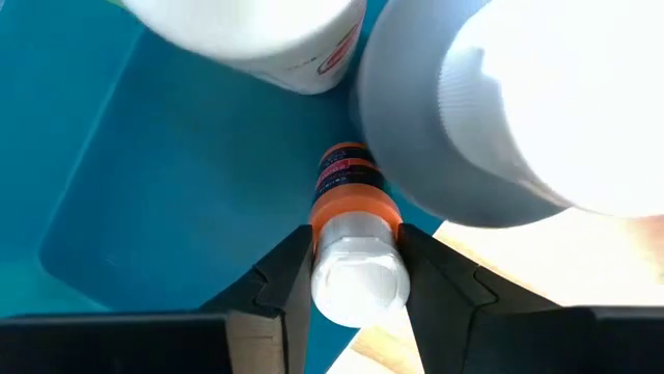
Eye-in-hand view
Measured sideways from the fingers, the position of the small orange paint bottle at pixel (353, 224) is 0.4 centimeters left.
The camera sees the small orange paint bottle at pixel (353, 224) at a depth of 9.7 centimeters.
